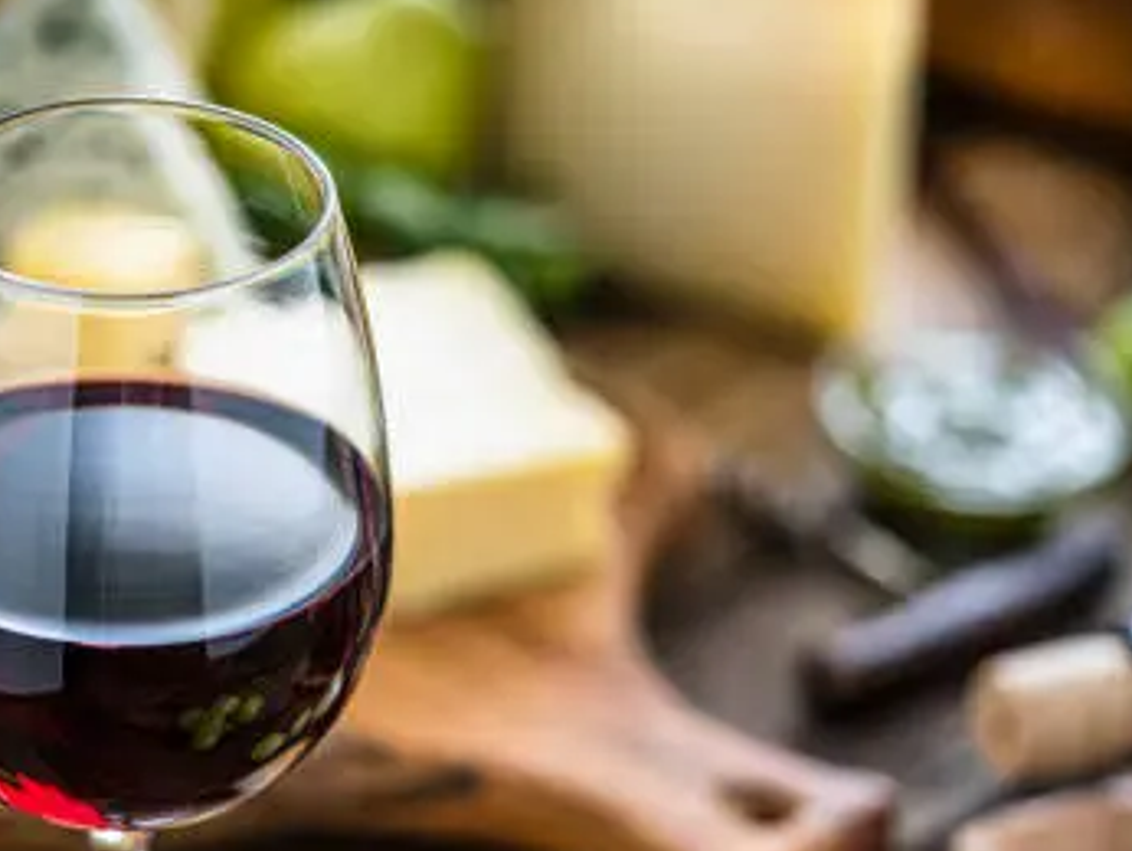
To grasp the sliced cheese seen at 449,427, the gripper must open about 9.1 centimeters.
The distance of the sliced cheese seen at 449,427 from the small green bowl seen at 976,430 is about 13.0 centimeters.
